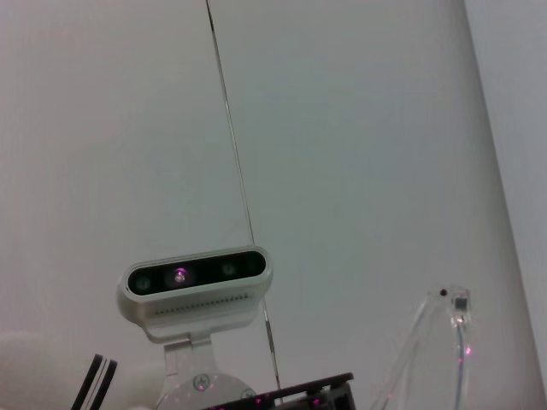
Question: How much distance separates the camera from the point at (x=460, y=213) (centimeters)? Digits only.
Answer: 75.5

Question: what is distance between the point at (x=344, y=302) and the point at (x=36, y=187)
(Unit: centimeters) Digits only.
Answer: 45.3

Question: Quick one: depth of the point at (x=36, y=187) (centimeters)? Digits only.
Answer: 70.5

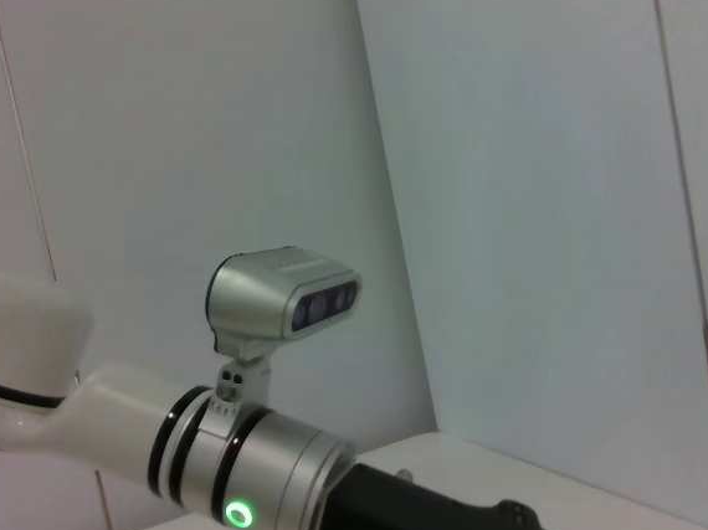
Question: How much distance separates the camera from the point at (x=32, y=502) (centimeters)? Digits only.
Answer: 74.3

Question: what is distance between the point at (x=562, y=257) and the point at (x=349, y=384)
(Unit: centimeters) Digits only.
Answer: 33.1

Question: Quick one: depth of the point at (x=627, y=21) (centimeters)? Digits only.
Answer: 52.3

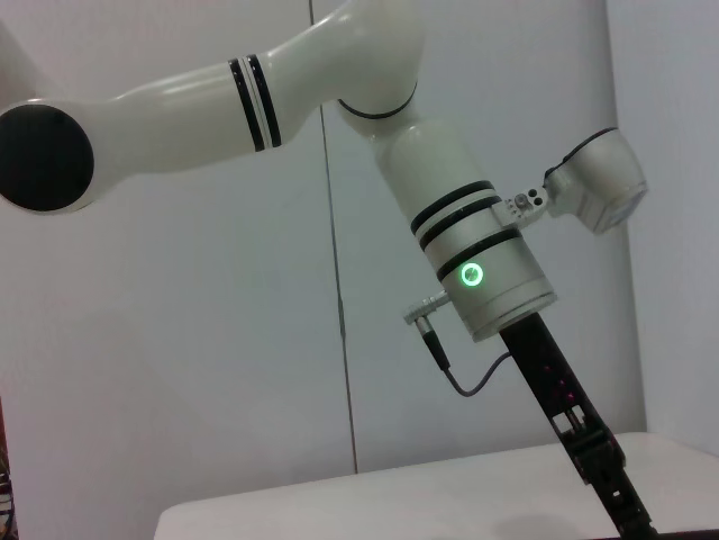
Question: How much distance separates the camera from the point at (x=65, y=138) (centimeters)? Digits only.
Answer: 36.1

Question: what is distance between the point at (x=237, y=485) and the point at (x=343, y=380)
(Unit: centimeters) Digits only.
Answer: 17.5

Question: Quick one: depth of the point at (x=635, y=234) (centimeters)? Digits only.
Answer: 85.3

